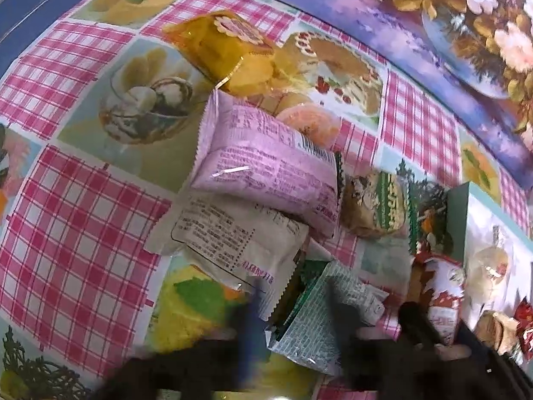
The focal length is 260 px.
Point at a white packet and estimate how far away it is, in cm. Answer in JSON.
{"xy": [228, 235], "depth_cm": 14.1}
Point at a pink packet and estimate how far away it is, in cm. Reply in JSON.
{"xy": [267, 167], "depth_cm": 12.7}
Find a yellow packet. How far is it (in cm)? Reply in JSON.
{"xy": [228, 46], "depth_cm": 14.3}
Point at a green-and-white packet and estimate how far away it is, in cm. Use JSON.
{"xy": [319, 321], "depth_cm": 13.6}
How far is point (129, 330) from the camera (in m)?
0.12
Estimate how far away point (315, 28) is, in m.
0.25
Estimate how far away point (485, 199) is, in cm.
23.7
